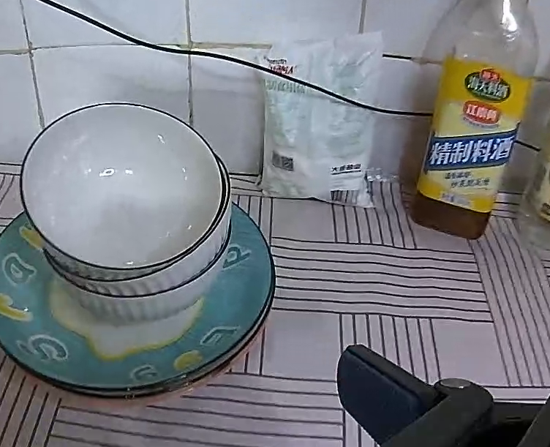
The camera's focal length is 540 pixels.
(1) does the camera sit more than 94 cm from point (184, 31)
Solution: nope
(2) Camera-to-point (186, 416) range? Round it.
Solution: roughly 33 cm
(3) distance camera point (373, 227)
Round it.
Solution: roughly 49 cm
(4) I'd like the distance from the camera to point (428, 96). Round it.
Solution: roughly 49 cm
